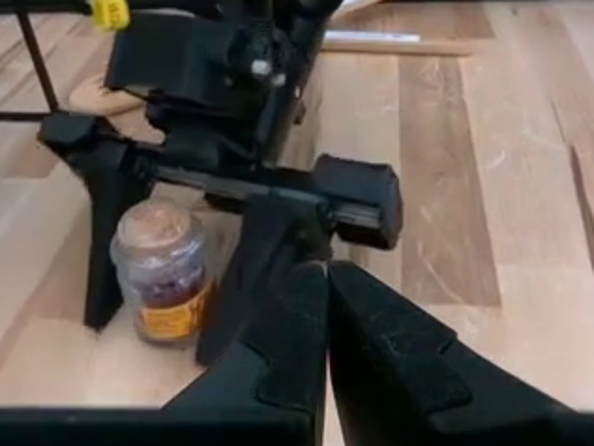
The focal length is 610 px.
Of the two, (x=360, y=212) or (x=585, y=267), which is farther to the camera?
(x=585, y=267)

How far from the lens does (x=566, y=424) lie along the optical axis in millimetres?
38

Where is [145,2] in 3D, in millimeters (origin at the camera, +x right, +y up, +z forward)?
(-153, 222, 591)

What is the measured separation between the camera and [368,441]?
0.08 metres

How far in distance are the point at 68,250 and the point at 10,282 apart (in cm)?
3.4

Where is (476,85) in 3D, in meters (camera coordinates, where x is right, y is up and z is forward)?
(0.127, 0.098, 0.436)

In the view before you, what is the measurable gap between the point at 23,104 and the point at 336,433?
366 mm

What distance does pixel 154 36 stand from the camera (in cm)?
24.2

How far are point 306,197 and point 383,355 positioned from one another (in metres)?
0.19

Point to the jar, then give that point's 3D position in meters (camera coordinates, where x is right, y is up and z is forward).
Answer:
[156,267], at (-0.059, -0.018, 0.250)

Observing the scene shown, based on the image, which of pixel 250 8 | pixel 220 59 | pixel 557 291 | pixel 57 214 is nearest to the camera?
pixel 220 59

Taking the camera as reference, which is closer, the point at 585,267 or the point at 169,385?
the point at 169,385

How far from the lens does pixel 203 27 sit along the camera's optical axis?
0.784ft

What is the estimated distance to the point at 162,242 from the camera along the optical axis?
25.0 centimetres

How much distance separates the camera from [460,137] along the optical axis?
386mm

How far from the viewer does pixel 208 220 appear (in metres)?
0.34

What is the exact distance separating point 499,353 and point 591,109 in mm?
218

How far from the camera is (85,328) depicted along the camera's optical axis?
0.28 m
